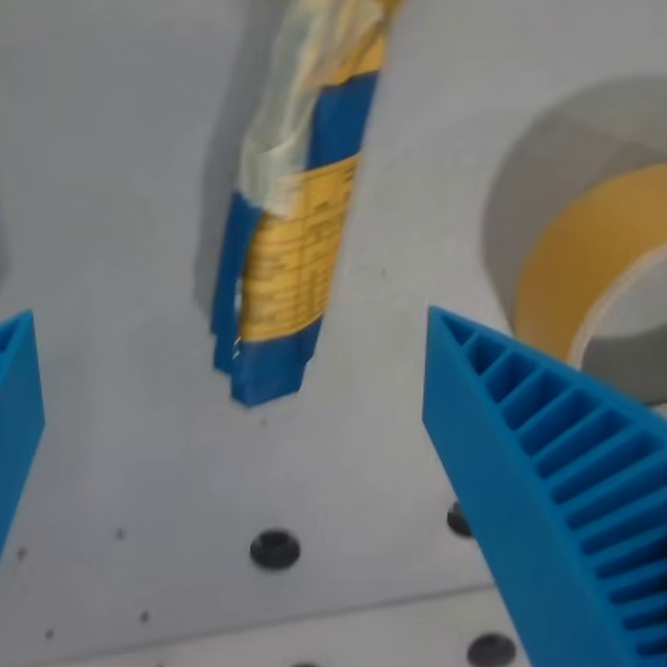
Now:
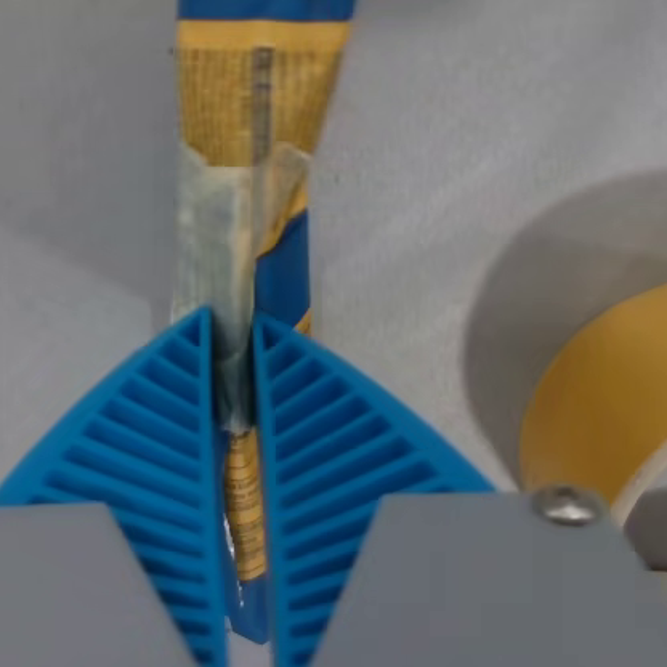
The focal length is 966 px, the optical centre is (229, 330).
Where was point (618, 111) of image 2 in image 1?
[627, 23]
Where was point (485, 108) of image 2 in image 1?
[526, 8]
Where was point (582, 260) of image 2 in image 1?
[585, 142]
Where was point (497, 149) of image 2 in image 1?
[532, 43]
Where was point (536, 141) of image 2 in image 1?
[562, 40]
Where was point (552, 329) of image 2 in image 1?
[554, 198]
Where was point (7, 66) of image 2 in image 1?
out of view
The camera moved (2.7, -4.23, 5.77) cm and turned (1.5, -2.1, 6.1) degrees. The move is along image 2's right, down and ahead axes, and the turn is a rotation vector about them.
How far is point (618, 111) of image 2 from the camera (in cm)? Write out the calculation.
Match in image 1: (627, 23)
Lens distortion: small
With the camera's turn undone = (627, 23) rotated by (-1.5, 2.1, -6.1) degrees = (631, 4)
Parallax in y = 4 − 111 = -107 px
Pixels from centre = 4 − 330 = -326 px
Depth = (focal length × move down − pixels from centre × move ahead) ÷ parallax = (966 × (-4.23) − (-326) × 5.77) ÷ (-107) = (-4086.18 − (-1881.02)) ÷ (-107) = -2205.16 ÷ (-107) = 20.6 cm
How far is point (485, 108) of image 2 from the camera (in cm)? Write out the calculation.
Match in image 1: (526, 8)
Lens distortion: small
With the camera's turn undone = (526, 8) rotated by (-1.5, 2.1, -6.1) degrees = (527, 1)
Parallax in y = 1 − 108 = -107 px
Pixels from centre = 1 − 330 = -329 px
Depth = (focal length × move down − pixels from centre × move ahead) ÷ parallax = (966 × (-4.23) − (-329) × 5.77) ÷ (-107) = (-4086.18 − (-1898.33)) ÷ (-107) = -2187.85 ÷ (-107) = 20.4 cm
